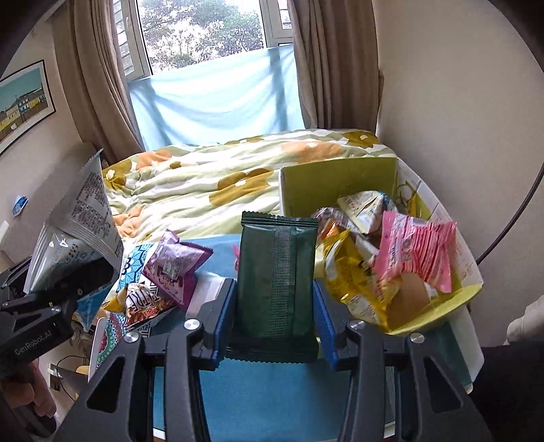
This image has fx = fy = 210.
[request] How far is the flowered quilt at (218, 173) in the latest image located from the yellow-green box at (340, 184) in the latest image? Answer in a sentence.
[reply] The direct distance between the flowered quilt at (218, 173) in the latest image and the yellow-green box at (340, 184) in the latest image works out to 0.637 m.
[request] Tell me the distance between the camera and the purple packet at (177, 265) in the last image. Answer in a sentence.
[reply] The purple packet at (177, 265) in the last image lies at roughly 0.305 m from the camera.
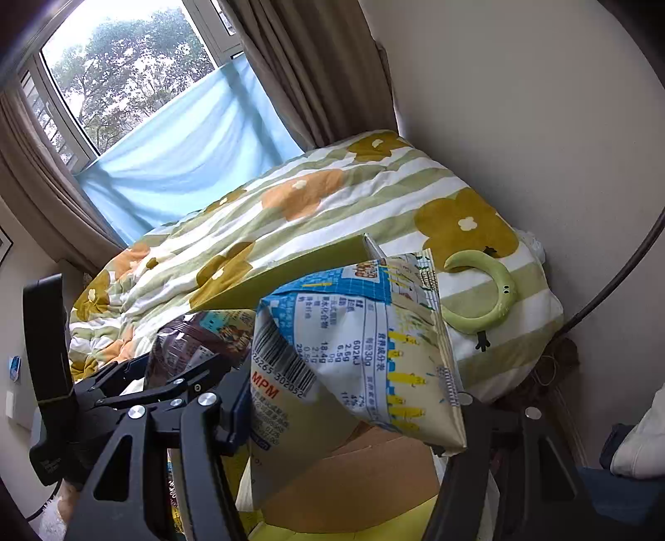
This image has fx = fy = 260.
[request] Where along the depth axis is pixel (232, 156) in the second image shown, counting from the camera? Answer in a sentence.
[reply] Seen from the camera, pixel (232, 156) in the second image shown lies at a depth of 1.094 m.
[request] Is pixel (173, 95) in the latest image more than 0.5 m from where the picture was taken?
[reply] yes
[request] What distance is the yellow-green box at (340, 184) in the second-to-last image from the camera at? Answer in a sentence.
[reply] From the lens, the yellow-green box at (340, 184) in the second-to-last image is about 0.372 m away.
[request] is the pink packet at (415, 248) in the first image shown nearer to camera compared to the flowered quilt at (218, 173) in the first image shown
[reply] yes
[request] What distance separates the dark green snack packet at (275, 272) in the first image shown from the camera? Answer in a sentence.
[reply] The camera is separated from the dark green snack packet at (275, 272) in the first image shown by 0.116 m.
